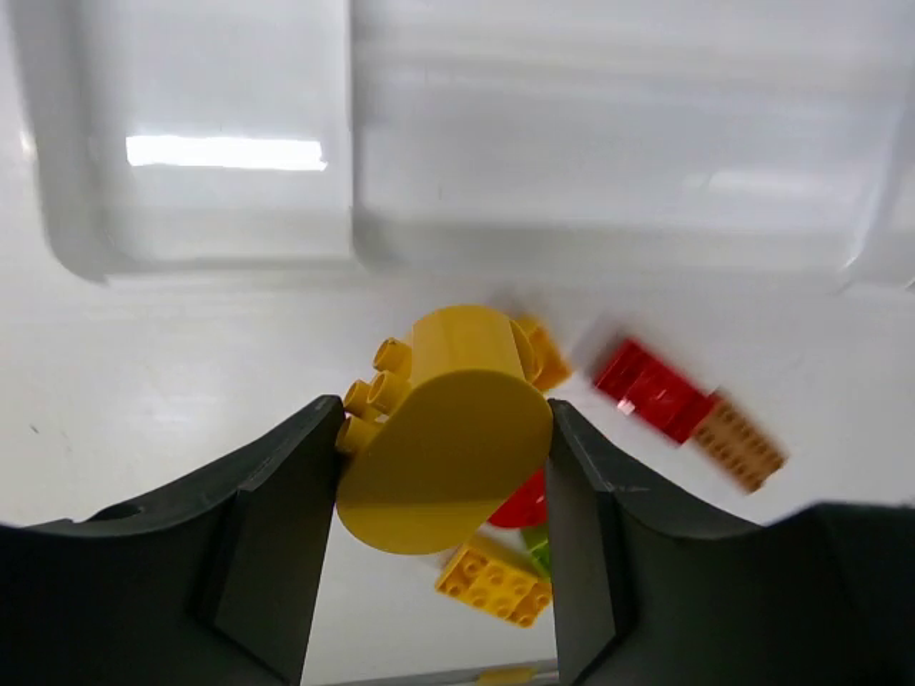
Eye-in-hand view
Should the end effector go left or right so it's aligned with the white divided plastic tray seen at 576,139?
Answer: right
How much more forward travel do the fingers need to be level with the white divided plastic tray seen at 576,139? (Unit: inches)
Answer: 5.8 inches
